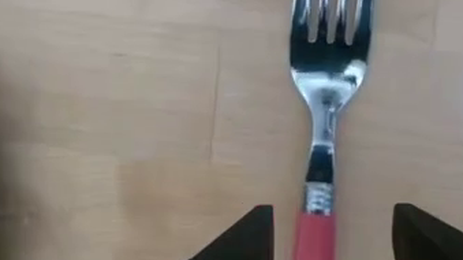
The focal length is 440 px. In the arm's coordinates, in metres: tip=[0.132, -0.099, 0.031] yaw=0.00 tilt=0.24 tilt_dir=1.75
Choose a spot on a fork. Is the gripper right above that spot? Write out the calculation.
Fork: pixel (323, 132)
Spot straight below the gripper: (326, 193)
Error right in the picture ≈ -0.001 m
Error up in the picture ≈ 0.019 m
Picture right, in the arm's axes = (cos(yaw), sin(yaw)) = (cos(0.00), sin(0.00)) = (1.000, 0.000)
Picture up, in the arm's axes = (-sin(yaw), cos(yaw)) = (0.000, 1.000)
Move = error right * picture right + error up * picture up = -0.001 * (1.000, 0.000) + 0.019 * (0.000, 1.000) = (-0.001, 0.019) m
New position = tip + move = (0.132, -0.099) + (-0.001, 0.019) = (0.131, -0.080) m
Distance to move = sqrt((-0.001)^2 + 0.019^2) = 0.019 m
Lined up (within 0.02 m)? 0.019 < 0.02, so yes
